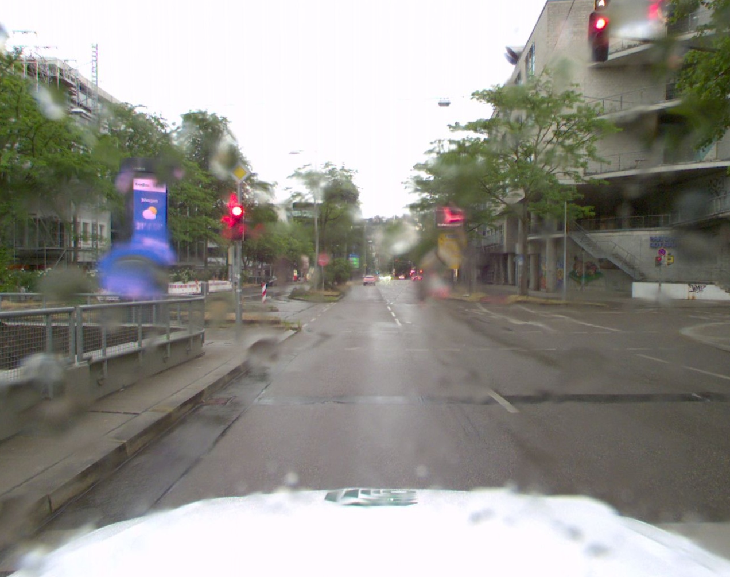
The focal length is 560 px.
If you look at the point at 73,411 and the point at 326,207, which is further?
the point at 326,207

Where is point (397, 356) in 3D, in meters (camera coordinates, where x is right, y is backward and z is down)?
(0.69, -11.35, 1.36)

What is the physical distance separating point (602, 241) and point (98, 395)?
41668 mm

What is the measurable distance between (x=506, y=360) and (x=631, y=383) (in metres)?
2.74

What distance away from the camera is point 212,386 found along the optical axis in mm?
7724

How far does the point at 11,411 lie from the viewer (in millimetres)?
5066

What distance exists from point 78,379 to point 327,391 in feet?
10.3

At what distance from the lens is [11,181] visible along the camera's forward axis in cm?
3052

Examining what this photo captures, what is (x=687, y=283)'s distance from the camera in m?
35.6

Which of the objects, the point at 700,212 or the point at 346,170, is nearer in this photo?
the point at 700,212

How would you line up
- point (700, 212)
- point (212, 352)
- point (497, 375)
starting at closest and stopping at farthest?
point (497, 375), point (212, 352), point (700, 212)

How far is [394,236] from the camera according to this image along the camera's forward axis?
42.0 m

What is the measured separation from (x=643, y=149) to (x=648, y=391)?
35743 millimetres

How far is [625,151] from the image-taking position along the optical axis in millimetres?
41348

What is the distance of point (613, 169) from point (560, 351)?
3249 cm

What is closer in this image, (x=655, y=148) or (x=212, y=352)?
(x=212, y=352)

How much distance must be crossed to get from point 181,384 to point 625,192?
44.9 meters

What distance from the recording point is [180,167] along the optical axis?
52.5m

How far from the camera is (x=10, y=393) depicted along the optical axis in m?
4.99

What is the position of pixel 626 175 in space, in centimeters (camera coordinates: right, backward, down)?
(1883, -3994, -797)

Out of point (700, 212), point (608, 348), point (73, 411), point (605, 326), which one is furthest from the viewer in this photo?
point (700, 212)

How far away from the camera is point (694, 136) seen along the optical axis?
14813mm

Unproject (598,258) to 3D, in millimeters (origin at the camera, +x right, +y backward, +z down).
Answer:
(17913, -42556, -2269)
